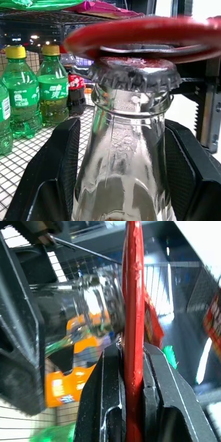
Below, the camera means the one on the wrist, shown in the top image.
- How far back from the lens is the surface at (151, 196)?
Options: 4.1 centimeters | 7.6 centimeters
- 7.6 centimeters
- So how far away from us is the surface at (41, 98) in this picture?
Options: 35.0 centimeters | 75.8 centimeters | 164.1 centimeters | 16.2 centimeters
- 35.0 centimeters
- Depth estimate for the surface at (98, 176), please.
Options: 7.9 centimeters | 12.9 centimeters | 34.3 centimeters | 21.1 centimeters
- 7.9 centimeters
- Who's farther from the camera here, the surface at (9, 98) or the surface at (218, 91)?
Options: the surface at (218, 91) | the surface at (9, 98)
- the surface at (9, 98)
- Tell me the distance between the camera and the surface at (82, 176).
Options: 16.4 centimeters | 8.3 centimeters | 32.4 centimeters | 4.2 centimeters
- 8.3 centimeters
- How far from the camera would you say the surface at (99, 106) is?
Options: 7.7 centimeters | 28.7 centimeters | 14.9 centimeters
- 7.7 centimeters
